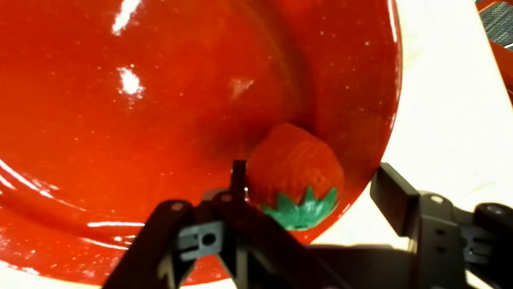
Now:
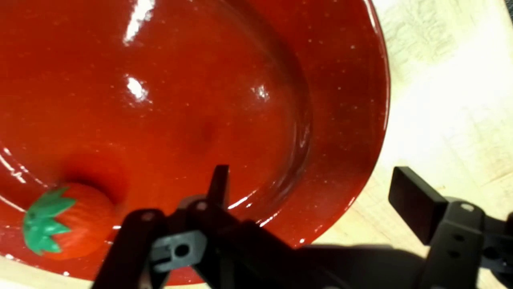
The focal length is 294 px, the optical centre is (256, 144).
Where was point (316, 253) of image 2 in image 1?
on the gripper
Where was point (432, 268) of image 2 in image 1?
on the gripper
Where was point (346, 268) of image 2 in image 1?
on the gripper
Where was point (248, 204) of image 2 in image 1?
hidden
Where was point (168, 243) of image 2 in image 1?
on the gripper
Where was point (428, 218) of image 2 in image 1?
on the gripper
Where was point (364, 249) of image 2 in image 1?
on the gripper
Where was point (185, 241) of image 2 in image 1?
on the gripper
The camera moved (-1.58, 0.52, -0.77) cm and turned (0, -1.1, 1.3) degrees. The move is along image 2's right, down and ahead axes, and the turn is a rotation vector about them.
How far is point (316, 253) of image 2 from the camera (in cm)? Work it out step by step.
In image 1: it moves with the camera, so can't triangulate
Depth ≈ 9.1 cm
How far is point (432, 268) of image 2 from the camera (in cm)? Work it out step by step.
In image 1: it moves with the camera, so can't triangulate
Depth ≈ 7.5 cm
